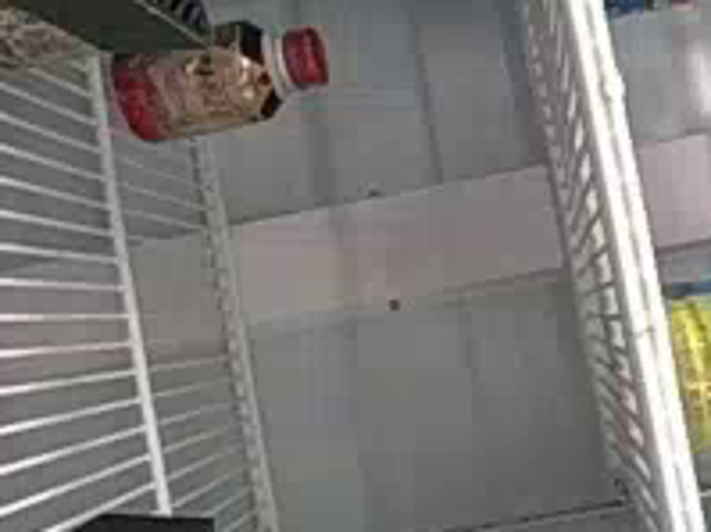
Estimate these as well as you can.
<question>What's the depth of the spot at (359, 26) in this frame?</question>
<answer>66.9 centimetres.</answer>
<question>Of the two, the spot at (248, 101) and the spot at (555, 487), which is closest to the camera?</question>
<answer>The spot at (248, 101).</answer>
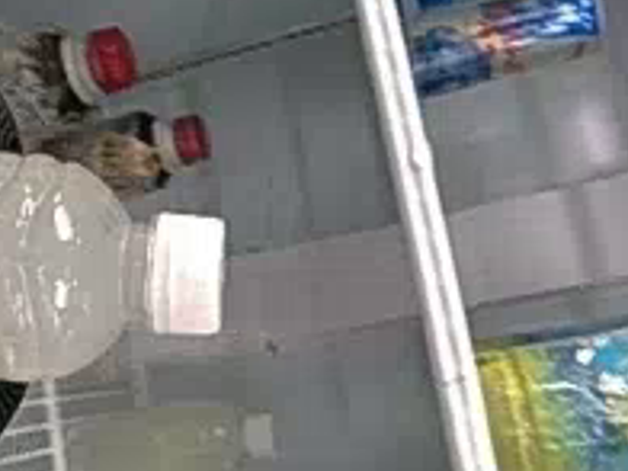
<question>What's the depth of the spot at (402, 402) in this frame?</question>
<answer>62.1 centimetres.</answer>
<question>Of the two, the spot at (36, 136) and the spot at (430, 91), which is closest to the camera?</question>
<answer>The spot at (36, 136).</answer>
